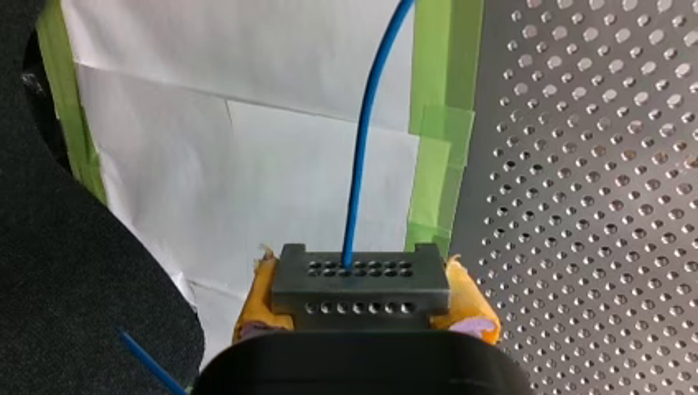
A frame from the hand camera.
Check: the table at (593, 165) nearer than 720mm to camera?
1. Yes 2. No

1

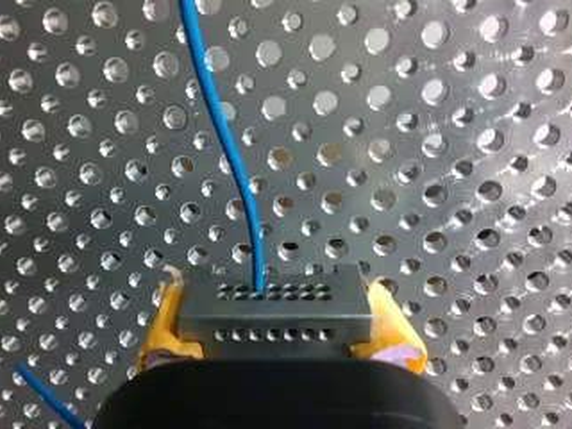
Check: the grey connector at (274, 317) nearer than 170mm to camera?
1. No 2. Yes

2

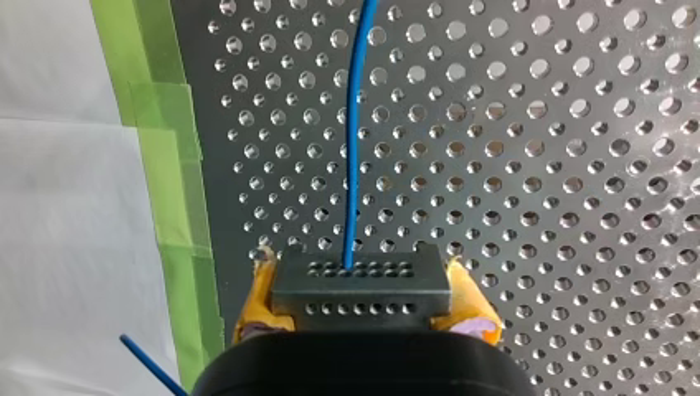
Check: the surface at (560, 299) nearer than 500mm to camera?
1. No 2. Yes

2

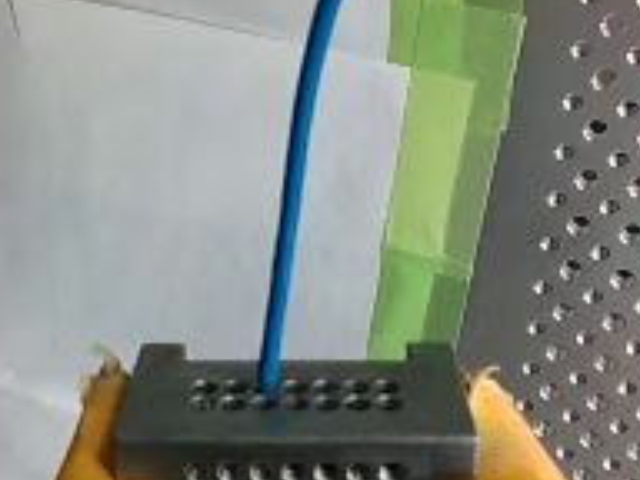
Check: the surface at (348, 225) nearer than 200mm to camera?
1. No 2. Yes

1

